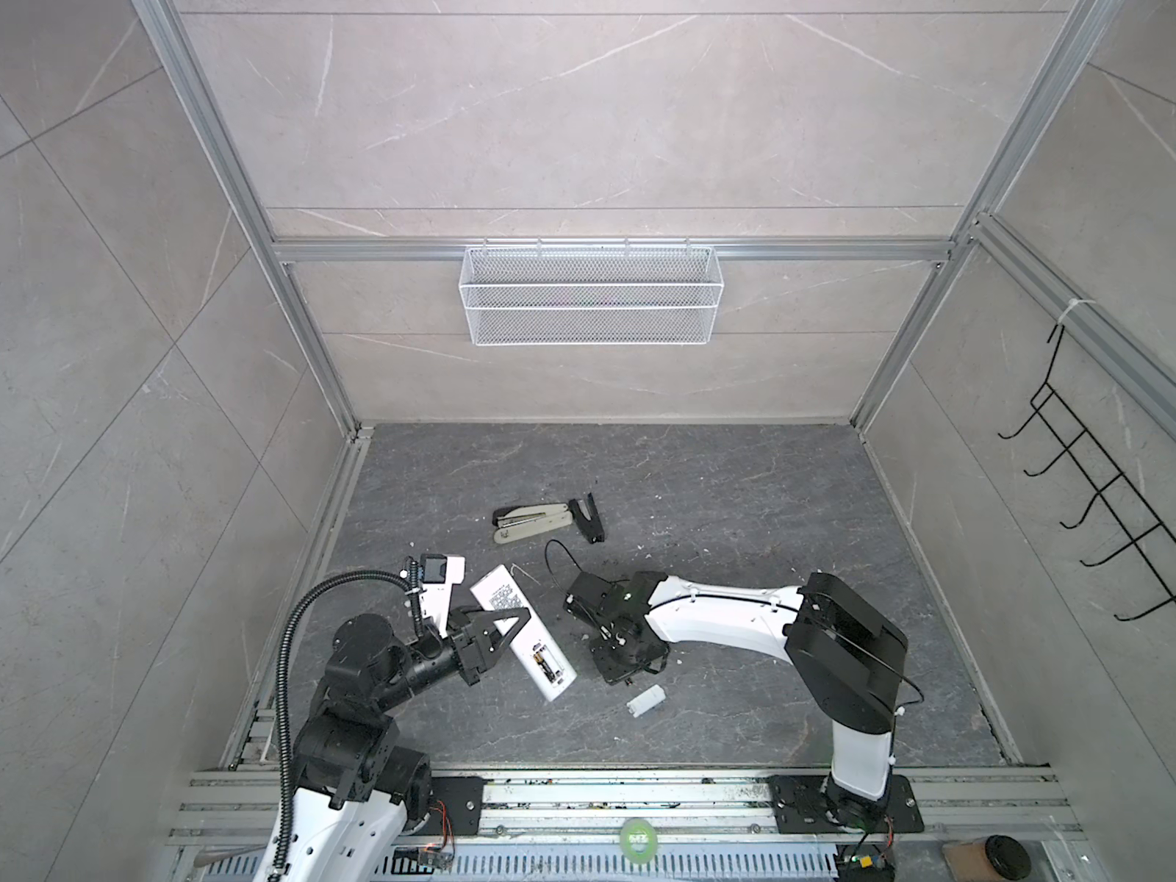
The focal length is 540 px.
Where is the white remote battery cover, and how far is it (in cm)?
(648, 699), 84.6 cm
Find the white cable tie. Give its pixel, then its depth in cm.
(1074, 302), 70.9 cm
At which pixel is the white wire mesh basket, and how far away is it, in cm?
(506, 303), 89.8 cm
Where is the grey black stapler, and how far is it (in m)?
(514, 522), 1.036 m
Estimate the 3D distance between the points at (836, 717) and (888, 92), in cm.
84.4
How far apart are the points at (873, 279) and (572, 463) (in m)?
0.677
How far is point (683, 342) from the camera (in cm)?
96.3
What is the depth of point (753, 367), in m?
1.151
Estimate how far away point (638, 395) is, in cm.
121.2
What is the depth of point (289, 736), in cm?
50.4
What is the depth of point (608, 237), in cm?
92.4
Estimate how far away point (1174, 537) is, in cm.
61.2
